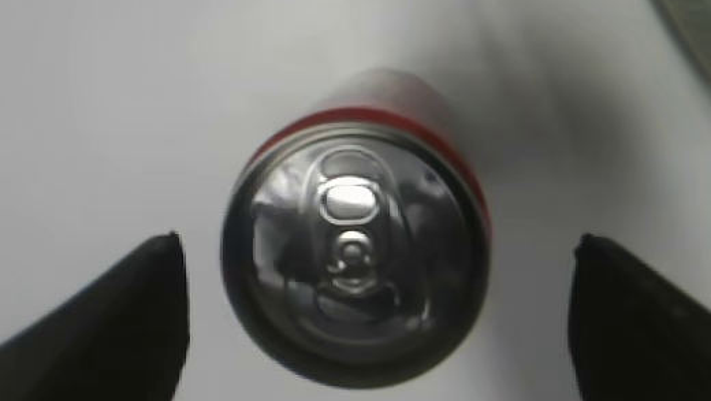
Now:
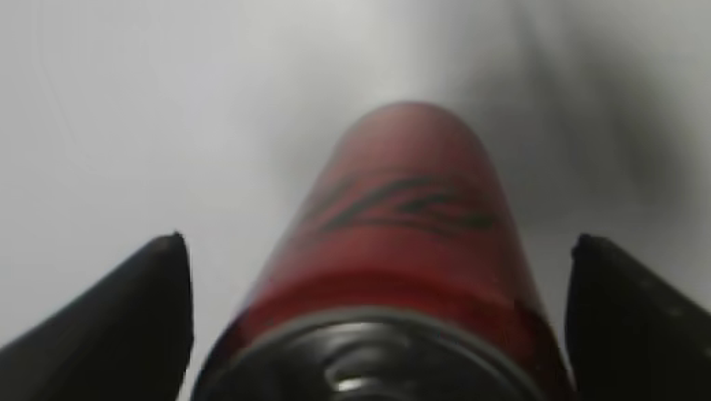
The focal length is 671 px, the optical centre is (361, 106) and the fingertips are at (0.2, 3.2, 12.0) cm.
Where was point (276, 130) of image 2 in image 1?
[274, 96]
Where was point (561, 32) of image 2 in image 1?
[504, 12]
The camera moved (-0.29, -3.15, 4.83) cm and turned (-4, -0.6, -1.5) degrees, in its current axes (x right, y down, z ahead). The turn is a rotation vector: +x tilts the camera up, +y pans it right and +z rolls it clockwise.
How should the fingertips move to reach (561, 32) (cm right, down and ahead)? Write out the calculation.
Same point in image 1: (504, 12)
Lens distortion: small
Without the rotation = (504, 12) rotated by (4, 0.6, 1.5) degrees = (516, -33)
Parallax in y = -33 - 32 = -65 px
Pixels from centre = -33 - 106 = -139 px
Depth = (focal length * move down - pixels from centre * move ahead) / parallax = (671 * (-3.15) - (-139) * 4.83) / (-65) = (-2113.65 - (-671.37)) / (-65) = -1442.28 / (-65) = 22.2 cm
Right of the camera = (x - centre x) * depth / focal length = (561 - 361) * 22.2 / 671 = 6.6 cm
Down from the camera = (y - centre y) * depth / focal length = (32 - 106) * 22.2 / 671 = -2.4 cm
From the fingertips = (right, down, depth) - fingertips = (6.6, -2.4, 22.2) - (0.2, 3.2, 12.0) = (6.4, -5.6, 10.2) cm
Is that point where the fingertips would close? no
